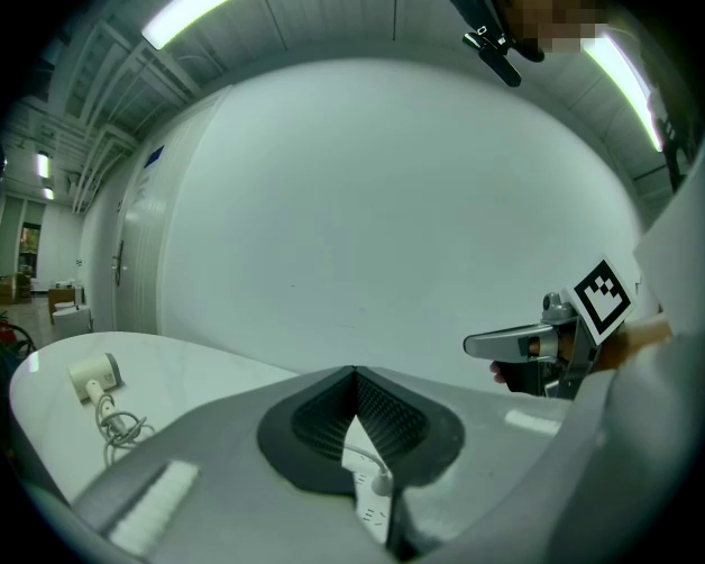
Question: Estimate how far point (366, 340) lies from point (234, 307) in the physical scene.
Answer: About 41.2 cm, straight-line.

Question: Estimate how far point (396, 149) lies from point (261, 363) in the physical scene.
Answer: About 75.3 cm, straight-line.

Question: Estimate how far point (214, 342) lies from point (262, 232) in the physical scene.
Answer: About 40.6 cm, straight-line.

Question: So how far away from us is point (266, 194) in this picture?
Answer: About 45.8 cm.

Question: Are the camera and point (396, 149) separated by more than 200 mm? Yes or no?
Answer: yes

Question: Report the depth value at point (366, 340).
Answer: I'd say 42.5 cm.

